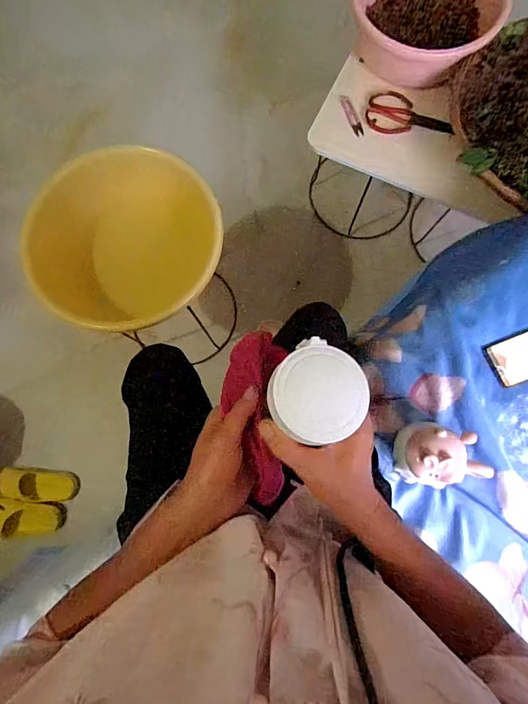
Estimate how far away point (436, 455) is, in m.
0.535
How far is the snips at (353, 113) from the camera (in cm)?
87.9
